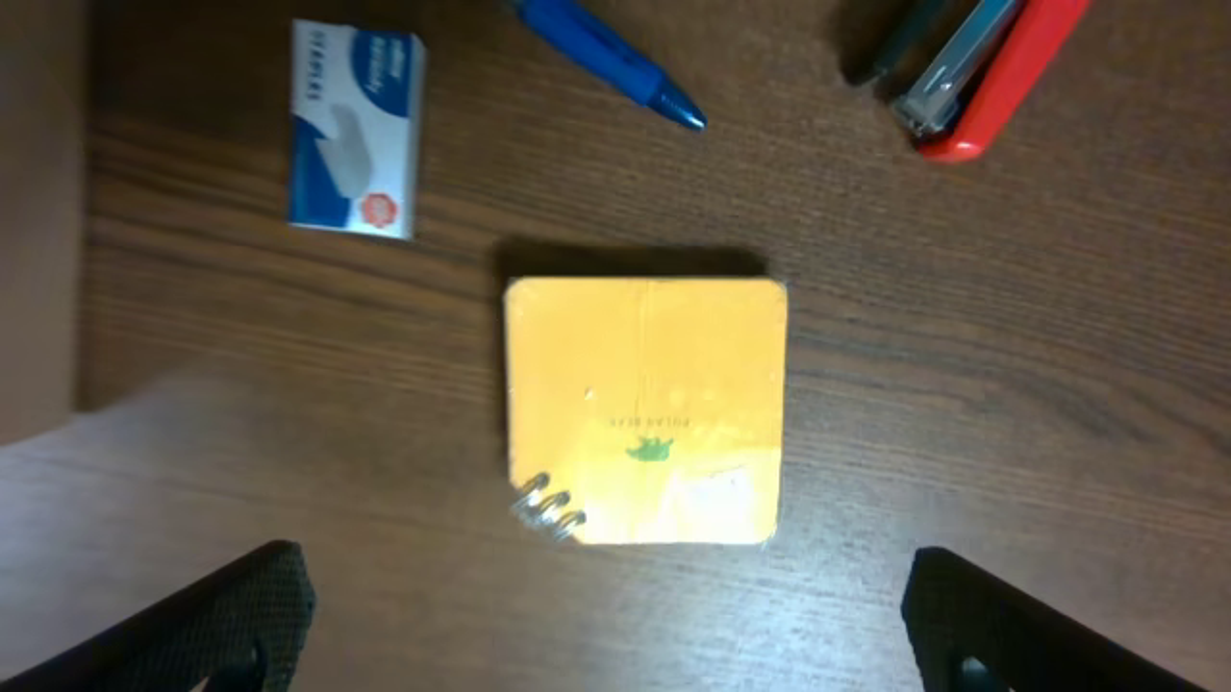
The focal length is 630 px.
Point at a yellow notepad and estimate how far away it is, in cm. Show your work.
Position in the image: (647, 356)
Endpoints: (510, 411), (781, 411)
Apparent size = 781 - 510 = 271 px
Physical size ~ 7.9 cm
Distance from the camera = focal length * physical size / apparent size = 630 * 7.9 / 271 = 18.4 cm
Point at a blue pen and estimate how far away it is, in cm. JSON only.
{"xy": [601, 45], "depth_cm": 16.6}
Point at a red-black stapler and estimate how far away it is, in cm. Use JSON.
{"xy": [954, 108], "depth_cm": 16.9}
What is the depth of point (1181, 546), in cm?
21.6
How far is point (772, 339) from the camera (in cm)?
18.1
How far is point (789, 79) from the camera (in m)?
0.180
